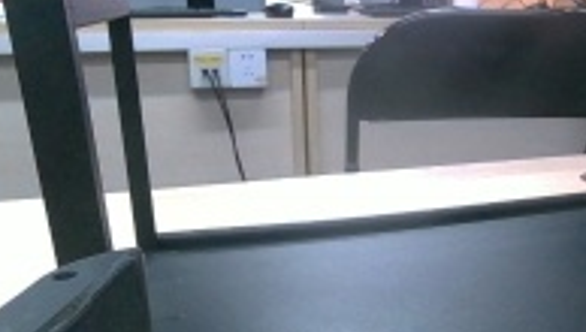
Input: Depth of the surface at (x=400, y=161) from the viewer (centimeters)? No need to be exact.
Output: 162 centimeters or so.
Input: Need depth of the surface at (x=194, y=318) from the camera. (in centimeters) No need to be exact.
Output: About 31 centimeters from the camera.
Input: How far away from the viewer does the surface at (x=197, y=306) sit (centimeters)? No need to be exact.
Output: Approximately 32 centimeters.
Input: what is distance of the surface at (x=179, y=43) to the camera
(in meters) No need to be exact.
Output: The surface at (x=179, y=43) sits about 1.53 meters away.
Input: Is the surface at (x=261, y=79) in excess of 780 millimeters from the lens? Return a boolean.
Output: true
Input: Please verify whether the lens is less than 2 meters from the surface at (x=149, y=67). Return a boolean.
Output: true
